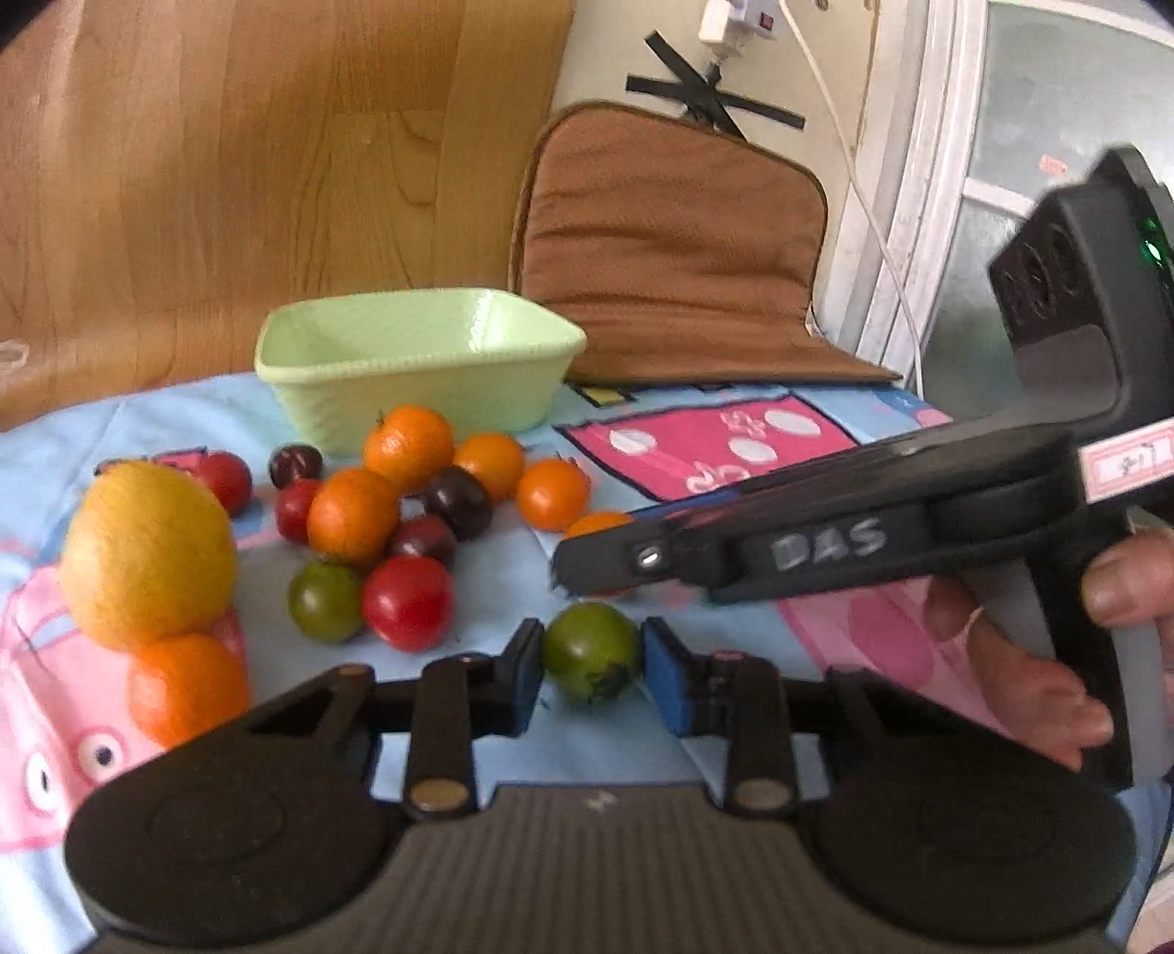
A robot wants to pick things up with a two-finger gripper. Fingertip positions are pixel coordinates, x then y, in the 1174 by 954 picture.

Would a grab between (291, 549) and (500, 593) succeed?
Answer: Yes

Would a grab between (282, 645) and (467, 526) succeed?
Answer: No

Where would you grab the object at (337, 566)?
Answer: [[262, 599], [486, 561]]

